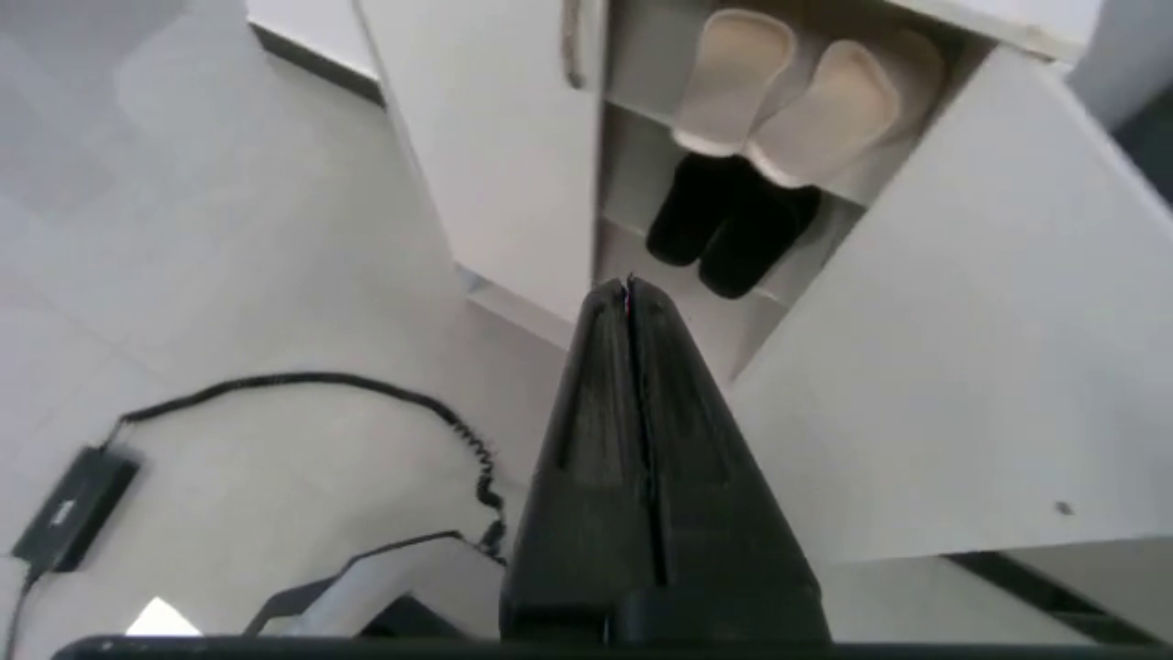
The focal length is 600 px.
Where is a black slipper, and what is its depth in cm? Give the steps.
Location: (682, 217)
Edge pixels: (670, 190), (722, 222)
Size in pixels = √((722 - 670)² + (222 - 190)²) = 61 px
Real size ≈ 7.8 cm
Distance from the camera = focal length × real size / size in pixels = 600 × 7.8 / 61 = 76.7 cm
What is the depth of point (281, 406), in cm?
108.3
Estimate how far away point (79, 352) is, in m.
1.11
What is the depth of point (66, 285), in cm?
115.4
